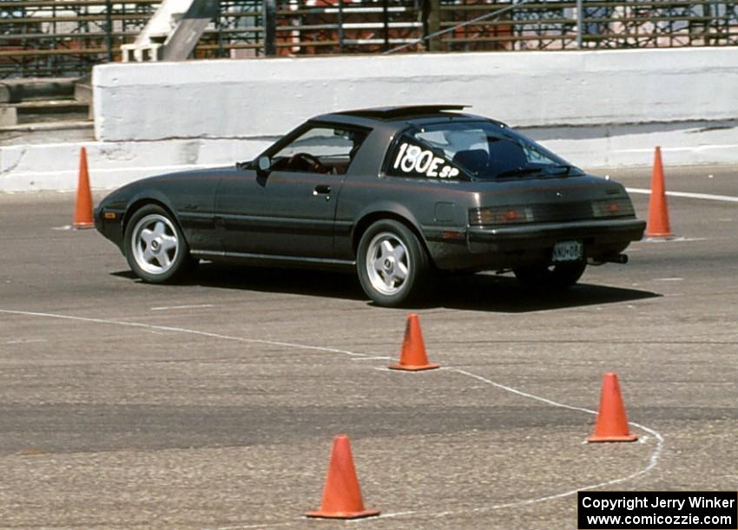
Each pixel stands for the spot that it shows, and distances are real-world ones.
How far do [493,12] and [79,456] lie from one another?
32353mm

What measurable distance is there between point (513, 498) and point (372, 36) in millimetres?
38568

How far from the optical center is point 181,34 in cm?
4380

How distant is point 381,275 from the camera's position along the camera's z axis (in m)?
23.1

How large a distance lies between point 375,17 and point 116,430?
1424 inches

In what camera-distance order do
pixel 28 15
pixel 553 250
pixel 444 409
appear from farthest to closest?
pixel 28 15
pixel 553 250
pixel 444 409

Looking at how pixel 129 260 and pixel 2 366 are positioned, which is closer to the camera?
pixel 2 366

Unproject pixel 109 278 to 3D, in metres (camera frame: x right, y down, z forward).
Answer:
(-2.10, 0.11, 26.48)

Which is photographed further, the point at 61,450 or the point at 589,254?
the point at 589,254

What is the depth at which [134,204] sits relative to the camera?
2563 cm

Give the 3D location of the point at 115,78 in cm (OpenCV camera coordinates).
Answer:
(-316, -233, 4068)

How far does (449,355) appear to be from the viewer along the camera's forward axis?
63.3 ft

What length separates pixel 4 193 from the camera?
39957mm

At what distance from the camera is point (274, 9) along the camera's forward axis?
4358cm

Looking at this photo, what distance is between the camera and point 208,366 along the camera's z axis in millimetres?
18822

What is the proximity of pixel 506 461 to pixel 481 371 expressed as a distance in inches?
162

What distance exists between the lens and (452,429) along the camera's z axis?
1545cm

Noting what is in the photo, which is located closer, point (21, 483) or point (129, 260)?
point (21, 483)

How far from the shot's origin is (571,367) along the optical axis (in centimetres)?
1837

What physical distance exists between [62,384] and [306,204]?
246 inches

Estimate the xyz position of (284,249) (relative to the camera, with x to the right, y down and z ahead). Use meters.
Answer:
(-0.63, -0.12, 24.18)

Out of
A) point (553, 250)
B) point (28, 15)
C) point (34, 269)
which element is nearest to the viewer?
point (553, 250)

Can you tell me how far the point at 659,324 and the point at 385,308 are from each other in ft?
8.23
